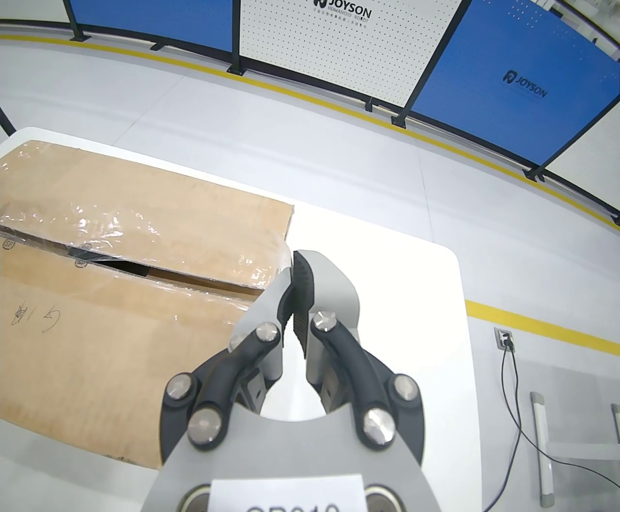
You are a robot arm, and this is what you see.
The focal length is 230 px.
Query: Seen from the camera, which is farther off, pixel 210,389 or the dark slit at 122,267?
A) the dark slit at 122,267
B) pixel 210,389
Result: A) the dark slit at 122,267
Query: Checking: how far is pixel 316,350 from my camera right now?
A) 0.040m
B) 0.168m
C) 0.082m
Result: C) 0.082m
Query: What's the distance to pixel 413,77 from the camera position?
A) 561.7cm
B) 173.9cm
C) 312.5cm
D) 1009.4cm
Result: B) 173.9cm
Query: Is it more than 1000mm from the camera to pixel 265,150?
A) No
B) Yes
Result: B) Yes
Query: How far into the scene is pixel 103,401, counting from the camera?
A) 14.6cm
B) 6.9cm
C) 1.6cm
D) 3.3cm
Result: A) 14.6cm
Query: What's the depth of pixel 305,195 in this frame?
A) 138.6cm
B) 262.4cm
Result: A) 138.6cm
